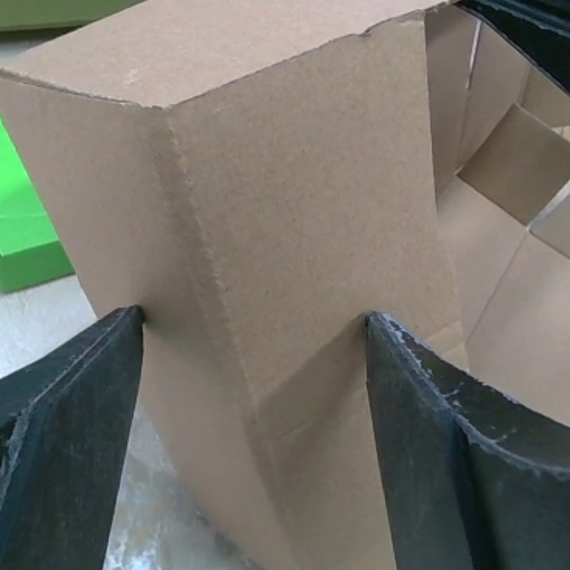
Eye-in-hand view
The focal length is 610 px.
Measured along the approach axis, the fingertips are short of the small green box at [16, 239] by 3.2 inches.
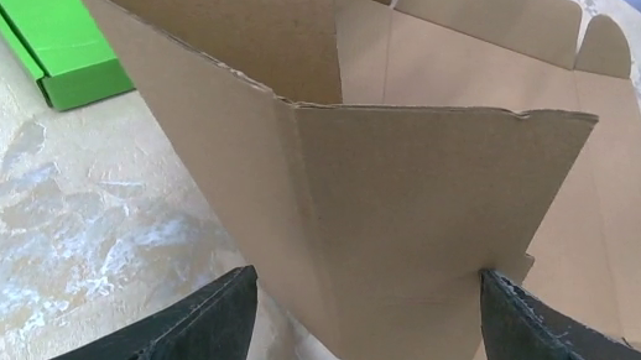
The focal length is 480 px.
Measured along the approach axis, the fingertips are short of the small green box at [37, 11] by 6.8 inches.
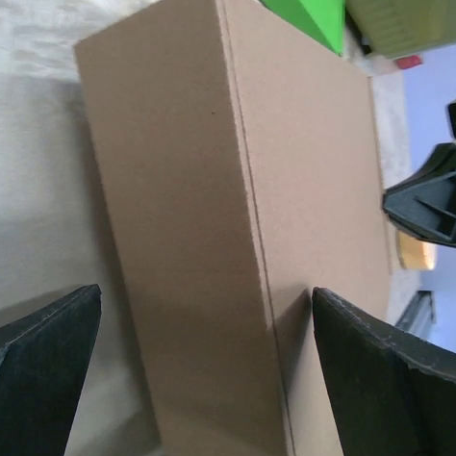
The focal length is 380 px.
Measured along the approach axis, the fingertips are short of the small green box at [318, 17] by 10.9 inches.
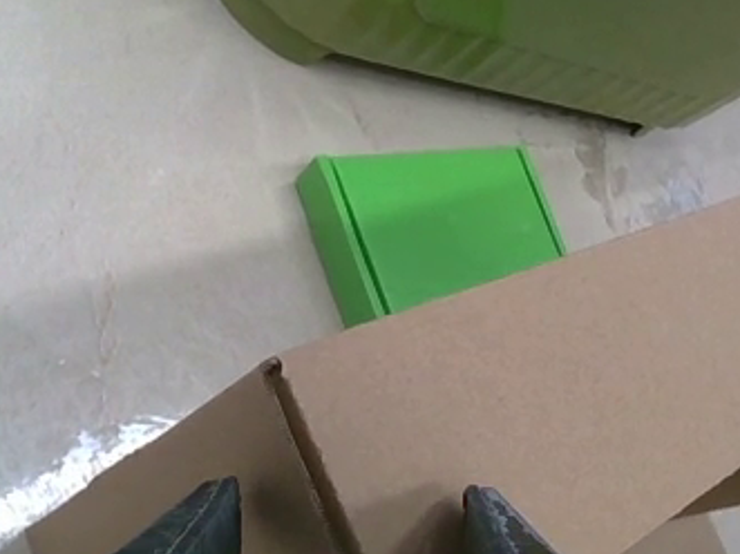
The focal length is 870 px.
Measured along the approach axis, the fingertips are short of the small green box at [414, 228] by 8.5 inches.
